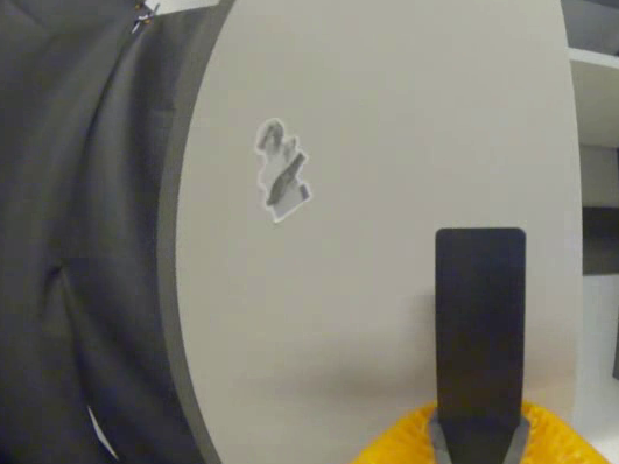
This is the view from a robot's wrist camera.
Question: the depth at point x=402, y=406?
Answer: roughly 20.1 centimeters

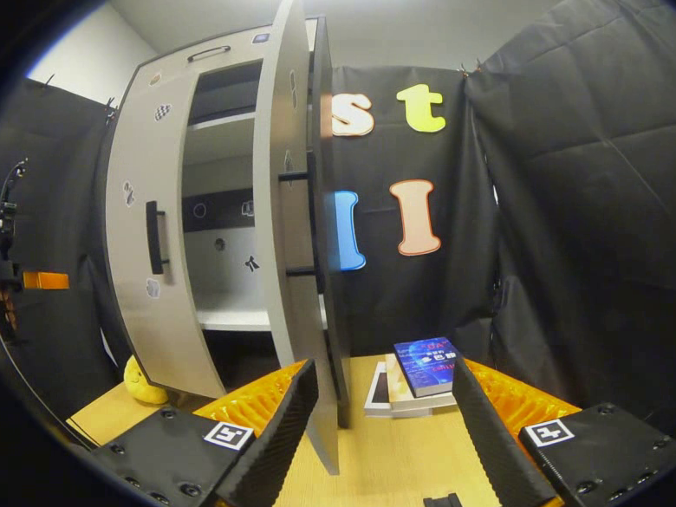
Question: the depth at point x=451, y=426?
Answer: roughly 41.3 centimeters

